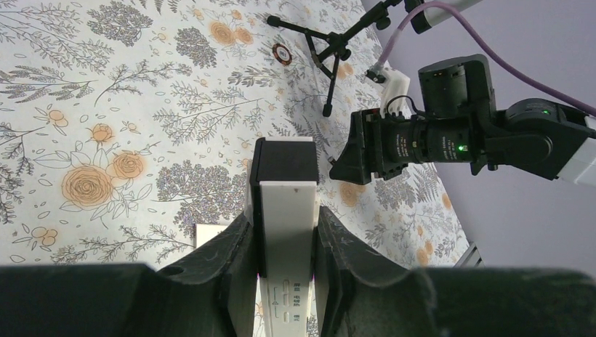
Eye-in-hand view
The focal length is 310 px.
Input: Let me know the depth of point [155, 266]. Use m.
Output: Around 0.293 metres.
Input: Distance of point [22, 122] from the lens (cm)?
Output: Around 26.4 centimetres.
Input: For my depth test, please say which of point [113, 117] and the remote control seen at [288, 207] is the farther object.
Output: Point [113, 117].
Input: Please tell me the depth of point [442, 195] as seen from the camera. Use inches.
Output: Around 29.8 inches.
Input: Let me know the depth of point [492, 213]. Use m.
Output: Around 0.739 metres.
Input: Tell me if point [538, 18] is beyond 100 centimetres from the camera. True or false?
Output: False.
